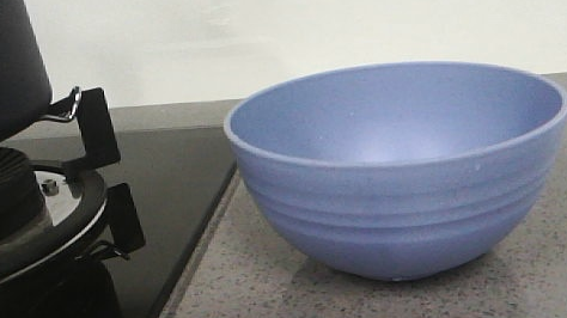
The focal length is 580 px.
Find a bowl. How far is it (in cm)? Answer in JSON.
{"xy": [391, 171], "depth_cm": 19.7}
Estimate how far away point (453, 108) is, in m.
0.32
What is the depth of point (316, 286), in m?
0.27
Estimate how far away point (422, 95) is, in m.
0.33
